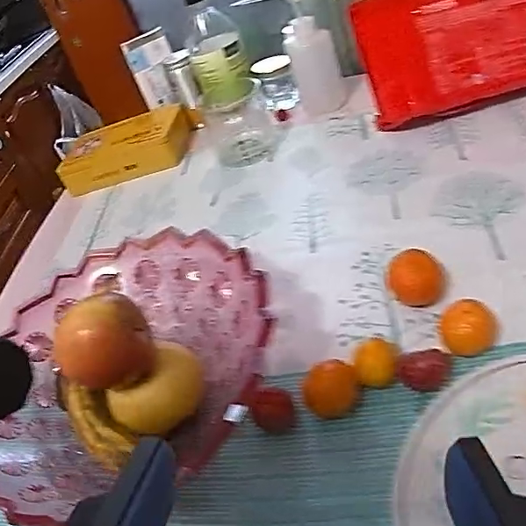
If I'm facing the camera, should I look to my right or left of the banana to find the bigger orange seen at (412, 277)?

left

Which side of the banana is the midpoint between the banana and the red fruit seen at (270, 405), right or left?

right

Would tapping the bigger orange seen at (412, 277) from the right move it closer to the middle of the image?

yes

